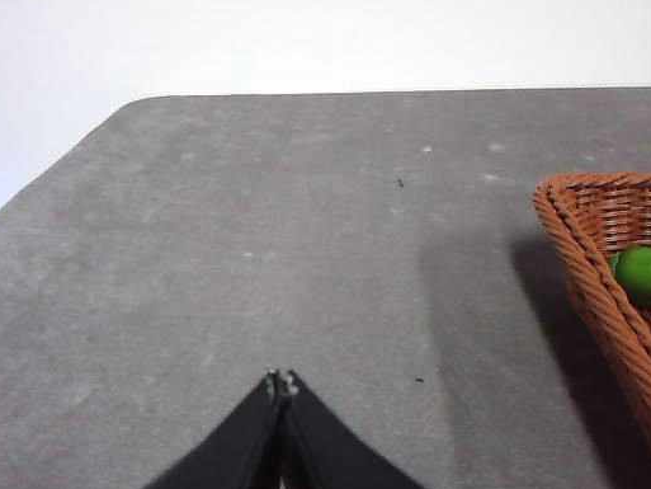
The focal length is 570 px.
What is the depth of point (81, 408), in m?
0.296
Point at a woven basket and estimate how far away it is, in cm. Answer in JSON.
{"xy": [594, 215], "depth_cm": 34.8}
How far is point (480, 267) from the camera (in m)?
0.386
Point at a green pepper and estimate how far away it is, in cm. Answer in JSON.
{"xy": [645, 272], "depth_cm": 31.0}
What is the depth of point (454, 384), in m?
0.296
